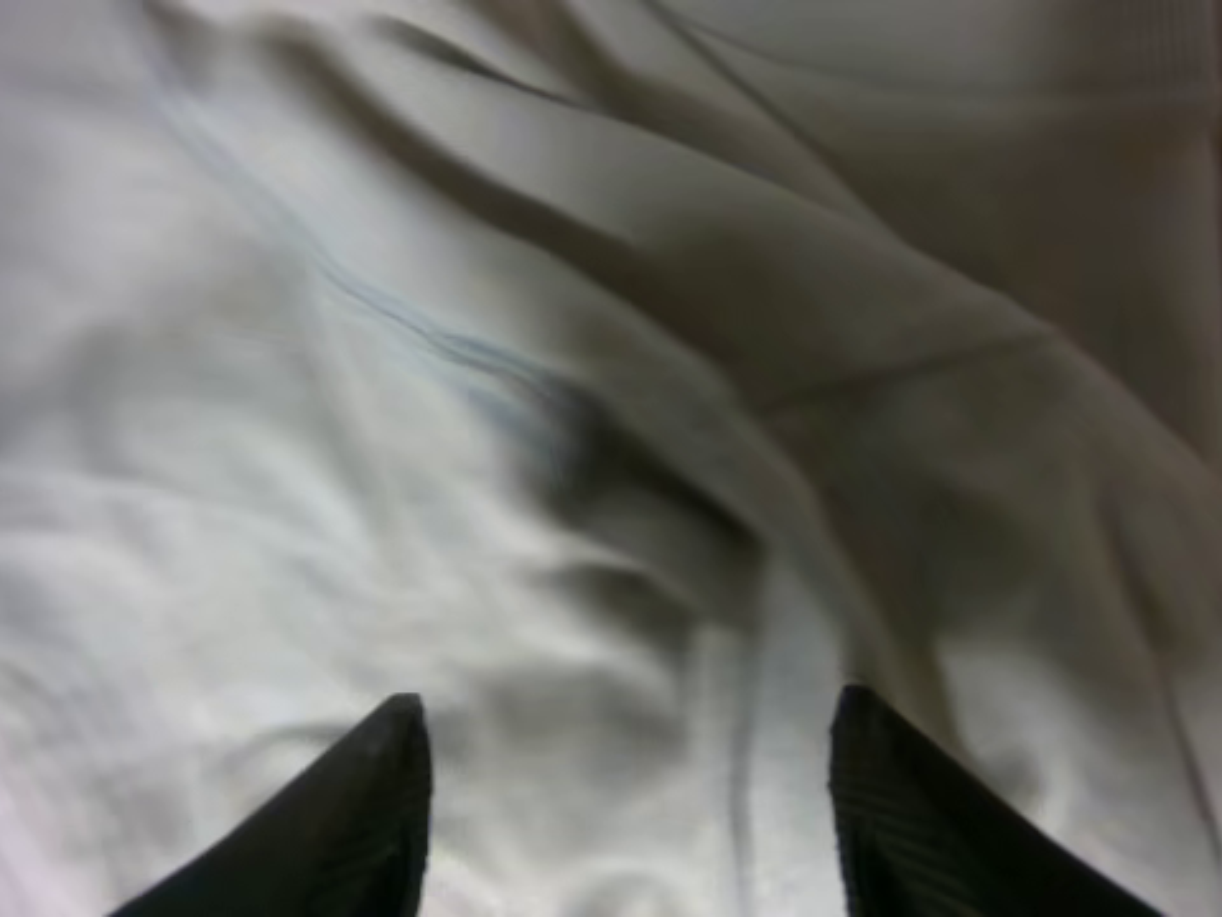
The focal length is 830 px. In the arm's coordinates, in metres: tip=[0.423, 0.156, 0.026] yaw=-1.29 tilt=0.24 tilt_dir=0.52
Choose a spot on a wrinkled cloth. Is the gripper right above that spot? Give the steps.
Wrinkled cloth: pixel (327, 459)
Spot straight below the gripper: (636, 645)
Error right in the picture ≈ -0.048 m
Error up in the picture ≈ 0.027 m
Picture right, in the arm's axes = (cos(yaw), sin(yaw)) = (cos(-1.29), sin(-1.29)) = (0.277, -0.961)
Picture up, in the arm's axes = (-sin(yaw), cos(yaw)) = (0.961, 0.277)
Move = error right × picture right + error up × picture up = -0.048 × (0.277, -0.961) + 0.027 × (0.961, 0.277) = (0.013, 0.054) m
New position = tip + move = (0.423, 0.156) + (0.013, 0.054) = (0.436, 0.210) m
Length of the move = √(0.013² + 0.054²) = 0.056 m
Lined up (within 0.02 m)? 0.056 ≥ 0.02, so no
